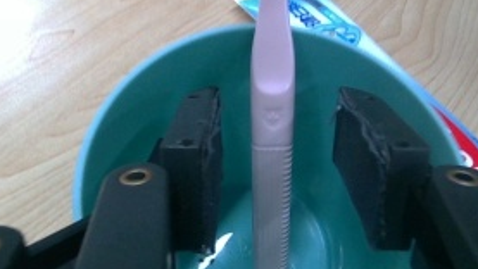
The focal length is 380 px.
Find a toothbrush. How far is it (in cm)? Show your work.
Location: (271, 142)
Endpoints: (252, 124), (292, 124)
Span in the image = 292 − 252 = 40 px
Actual span ≈ 1.1 cm
Distance = focal length × actual span / span in the image = 380 × 1.1 / 40 = 10.5 cm
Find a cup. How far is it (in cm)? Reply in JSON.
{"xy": [149, 99], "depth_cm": 10.4}
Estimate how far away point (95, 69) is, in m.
0.218
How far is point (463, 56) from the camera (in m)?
0.244
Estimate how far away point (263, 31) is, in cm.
10.0
